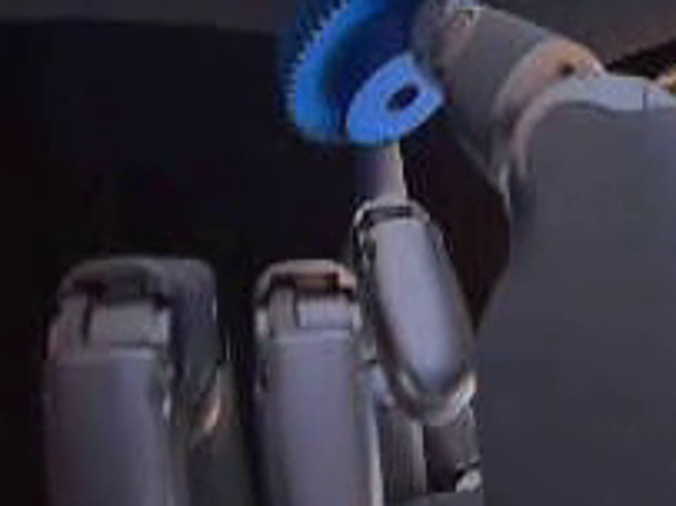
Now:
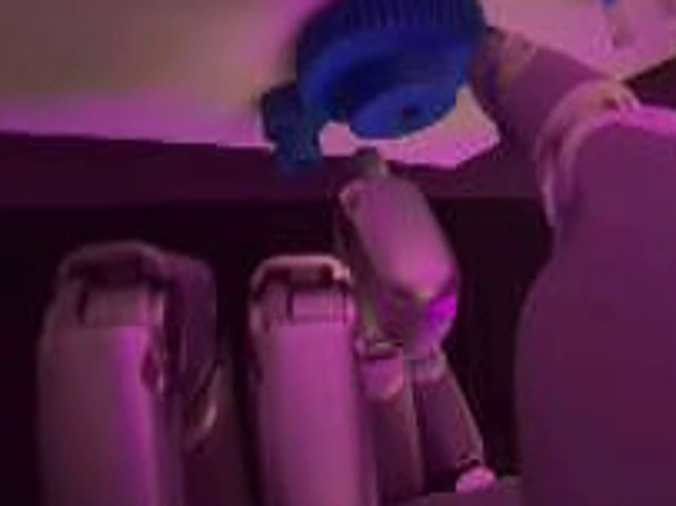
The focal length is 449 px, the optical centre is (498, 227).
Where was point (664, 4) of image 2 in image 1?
out of view
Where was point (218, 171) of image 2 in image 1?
out of view
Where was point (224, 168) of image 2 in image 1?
out of view
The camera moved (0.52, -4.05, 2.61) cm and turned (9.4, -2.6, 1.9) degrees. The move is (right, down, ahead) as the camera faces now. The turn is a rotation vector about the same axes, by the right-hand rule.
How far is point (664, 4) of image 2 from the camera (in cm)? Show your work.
Same point in image 1: out of view, so can't triangulate
Depth by eye: about 16.9 cm
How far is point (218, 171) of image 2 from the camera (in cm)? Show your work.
Same point in image 1: out of view, so can't triangulate
Depth by eye: about 19.1 cm
